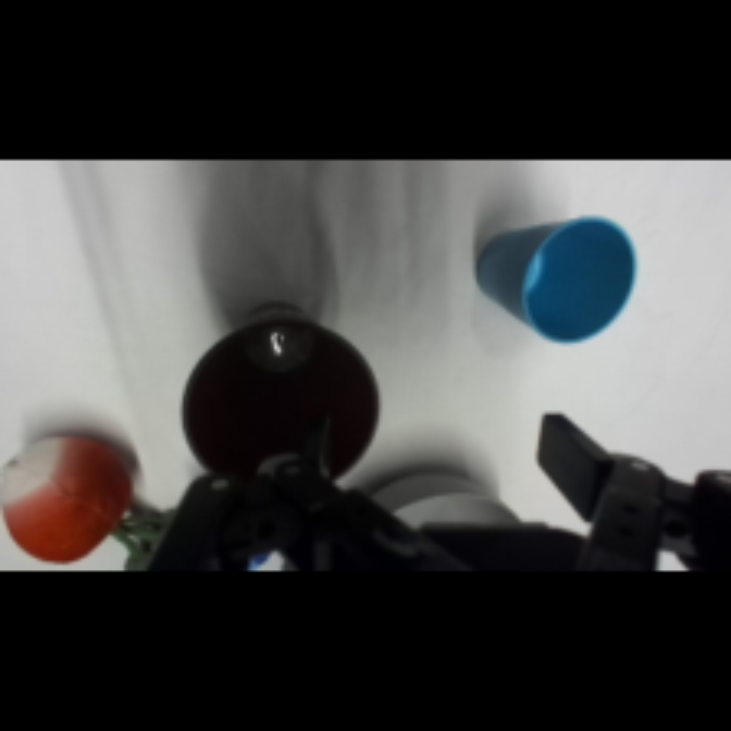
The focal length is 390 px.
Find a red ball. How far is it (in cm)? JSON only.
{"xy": [63, 494], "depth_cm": 24.9}
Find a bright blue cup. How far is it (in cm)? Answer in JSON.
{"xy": [562, 279], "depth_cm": 30.5}
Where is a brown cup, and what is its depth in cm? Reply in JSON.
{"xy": [279, 399], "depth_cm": 28.6}
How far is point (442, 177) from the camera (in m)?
0.293
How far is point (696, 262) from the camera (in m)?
0.360
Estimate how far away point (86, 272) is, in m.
0.268
